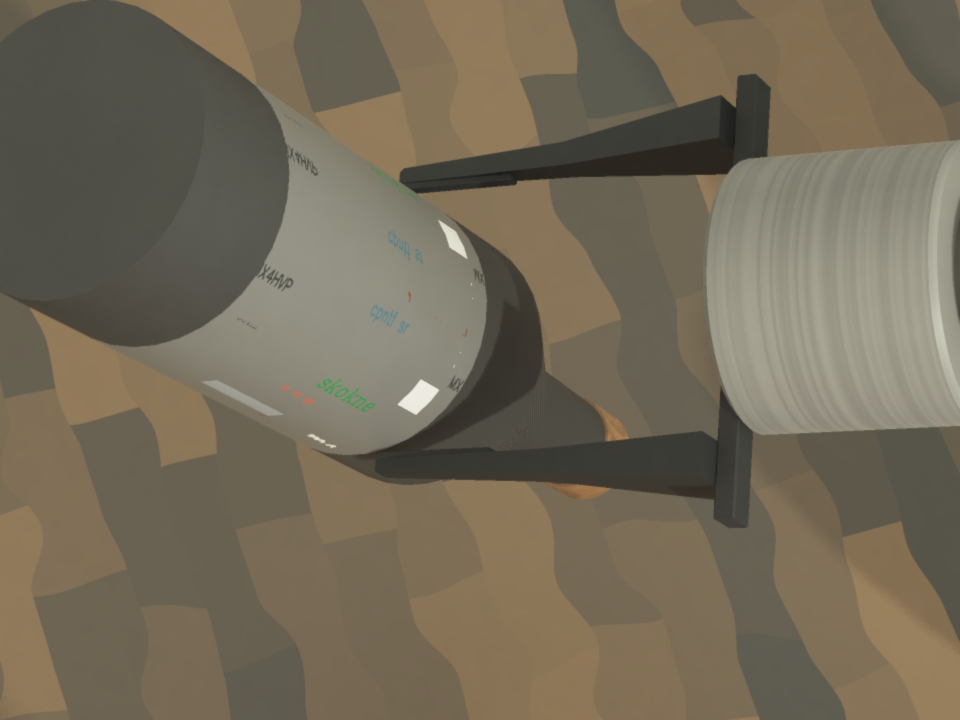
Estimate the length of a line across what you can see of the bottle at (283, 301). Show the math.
Physical size: about 7.4 cm
Edge pixels: (230, 407), (358, 154)
Size in pixels = sqrt((358 - 230)^2 + (407 - 154)^2) = 284 px
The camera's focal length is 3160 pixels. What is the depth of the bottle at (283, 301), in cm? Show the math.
Depth = focal length * physical size / size in pixels = 3160 * 7.4 / 284 = 82.3 cm
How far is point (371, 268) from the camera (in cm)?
80.9
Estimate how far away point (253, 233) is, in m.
0.761
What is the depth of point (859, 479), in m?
1.118
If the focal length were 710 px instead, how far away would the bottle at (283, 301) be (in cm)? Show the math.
Depth = focal length * physical size / size in pixels = 710 * 7.4 / 284 = 18.5 cm
